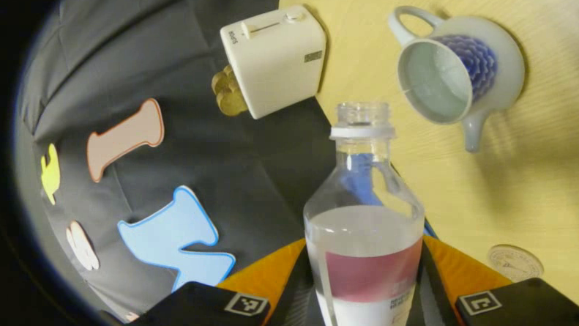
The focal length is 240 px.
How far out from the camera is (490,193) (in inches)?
7.72

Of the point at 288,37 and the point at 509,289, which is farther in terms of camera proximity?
the point at 288,37

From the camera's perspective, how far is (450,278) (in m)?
0.08

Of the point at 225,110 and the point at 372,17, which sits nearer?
the point at 372,17

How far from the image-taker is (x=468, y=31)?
93mm

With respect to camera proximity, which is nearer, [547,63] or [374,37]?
[547,63]

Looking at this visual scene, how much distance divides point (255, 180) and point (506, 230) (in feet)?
1.60

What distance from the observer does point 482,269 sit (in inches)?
2.84

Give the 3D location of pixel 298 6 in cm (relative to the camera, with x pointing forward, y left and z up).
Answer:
(32.7, 0.7, 30.5)

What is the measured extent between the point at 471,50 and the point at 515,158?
14.1 cm

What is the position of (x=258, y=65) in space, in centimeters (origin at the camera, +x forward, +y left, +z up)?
(34.3, 5.9, 17.1)

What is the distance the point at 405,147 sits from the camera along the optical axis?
33.2cm

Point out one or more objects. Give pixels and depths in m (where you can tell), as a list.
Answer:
- water bottle (364, 239)
- white toaster (274, 59): 0.343 m
- small round coaster (515, 262): 0.191 m
- teapot (457, 75)

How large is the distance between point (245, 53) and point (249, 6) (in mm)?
283

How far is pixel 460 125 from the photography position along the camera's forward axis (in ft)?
0.65

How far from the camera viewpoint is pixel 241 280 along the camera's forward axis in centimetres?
10.1

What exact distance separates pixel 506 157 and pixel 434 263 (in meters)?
0.16

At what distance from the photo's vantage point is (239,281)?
10.0 centimetres
